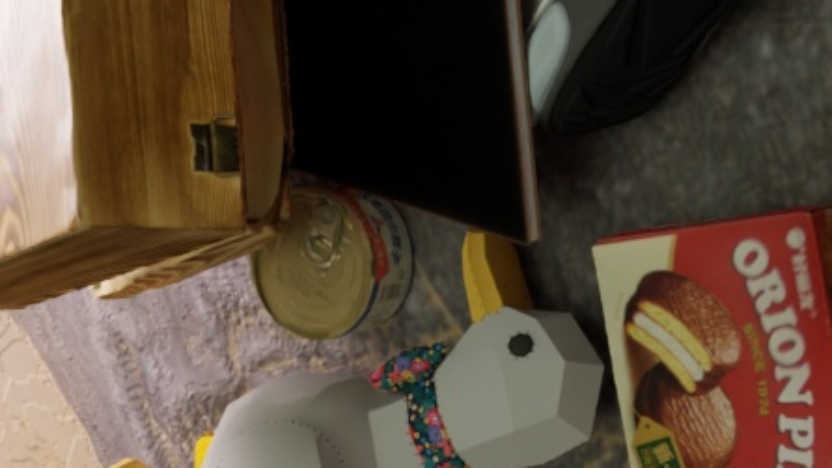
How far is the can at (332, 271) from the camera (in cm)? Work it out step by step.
Endpoints: (249, 261), (414, 261)
Actual span ≈ 9.1 cm
Span in the image = 414 - 249 = 165 px
Focal length ≈ 1710 px
Distance from the camera = focal length · actual span / span in the image = 1710 · 9.1 / 165 = 94.3 cm
